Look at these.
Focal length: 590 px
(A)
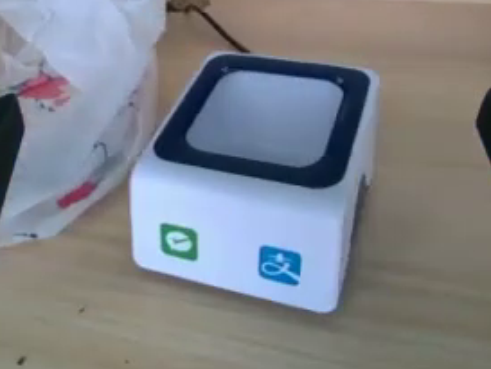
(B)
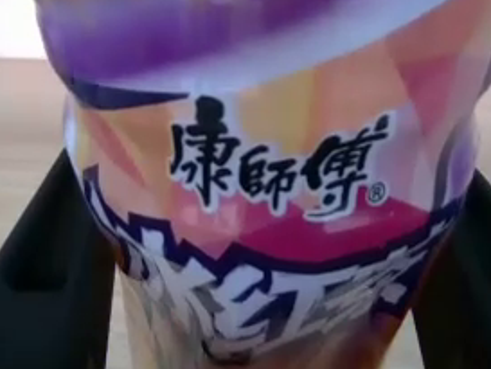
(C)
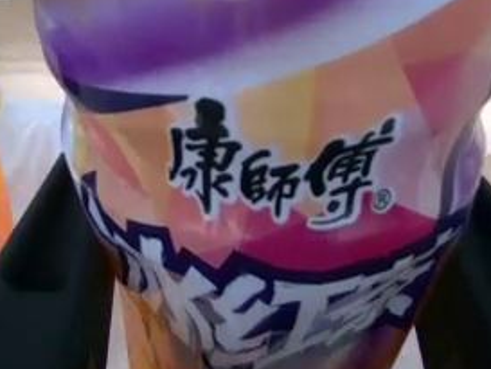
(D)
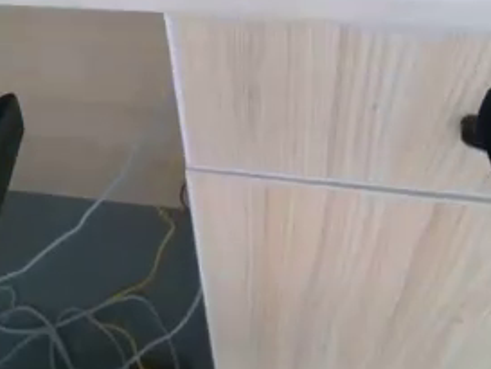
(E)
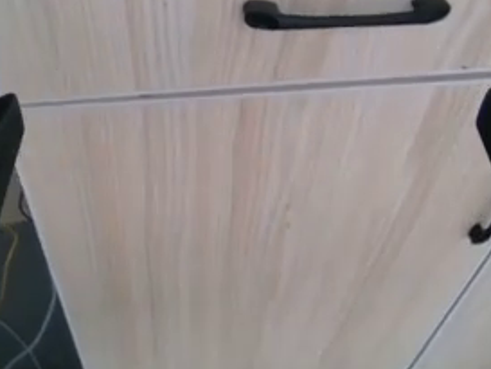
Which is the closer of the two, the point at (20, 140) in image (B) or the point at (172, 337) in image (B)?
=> The point at (172, 337) in image (B) is in front.
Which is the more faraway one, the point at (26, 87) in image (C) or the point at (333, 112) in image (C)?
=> The point at (26, 87) in image (C) is more distant.
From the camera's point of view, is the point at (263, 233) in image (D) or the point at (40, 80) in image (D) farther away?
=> The more distant is the point at (40, 80) in image (D).
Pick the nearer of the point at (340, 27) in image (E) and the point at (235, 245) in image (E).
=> Looks like the point at (340, 27) in image (E).
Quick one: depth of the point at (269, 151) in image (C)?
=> Roughly 6.6 cm.
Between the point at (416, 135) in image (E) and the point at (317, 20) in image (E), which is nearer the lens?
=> The point at (317, 20) in image (E) is closer to the camera.
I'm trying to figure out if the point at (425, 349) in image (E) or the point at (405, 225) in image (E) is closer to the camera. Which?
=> The point at (405, 225) in image (E) is the nearer one.
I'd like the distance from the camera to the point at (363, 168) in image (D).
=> It's about 34.7 cm away.
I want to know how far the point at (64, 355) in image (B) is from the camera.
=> 7.6 cm from the camera.
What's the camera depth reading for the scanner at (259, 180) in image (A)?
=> 25.8 cm from the camera.
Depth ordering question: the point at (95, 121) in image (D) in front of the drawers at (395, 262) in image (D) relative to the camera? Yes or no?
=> No
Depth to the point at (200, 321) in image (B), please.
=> It's about 8.6 cm away.
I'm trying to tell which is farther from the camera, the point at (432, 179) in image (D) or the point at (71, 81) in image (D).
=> Probably the point at (71, 81) in image (D).
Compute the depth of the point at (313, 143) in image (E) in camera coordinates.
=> That's 46.3 cm.
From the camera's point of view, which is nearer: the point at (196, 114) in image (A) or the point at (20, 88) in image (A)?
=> The point at (196, 114) in image (A) sits closer.
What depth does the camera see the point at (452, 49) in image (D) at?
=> That's 27.3 cm.
